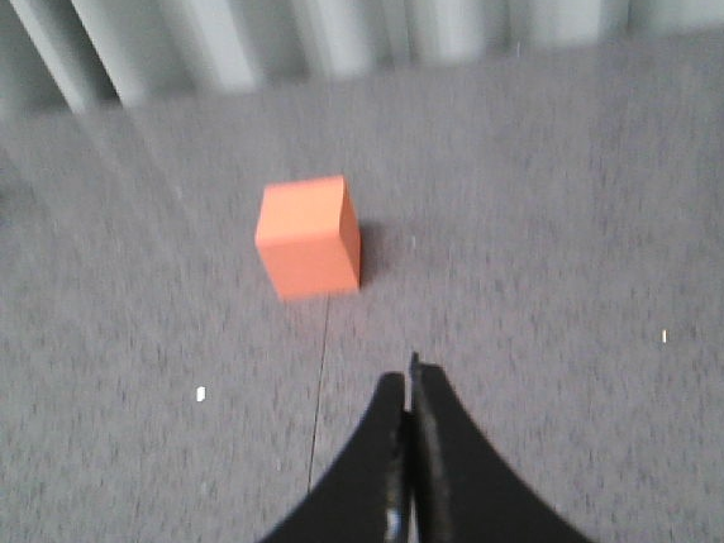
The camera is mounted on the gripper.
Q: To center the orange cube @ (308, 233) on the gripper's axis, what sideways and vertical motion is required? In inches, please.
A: Shift 2.7 in to the left and 2.7 in down.
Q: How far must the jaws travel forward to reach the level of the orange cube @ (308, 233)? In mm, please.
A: 298 mm along the approach axis.
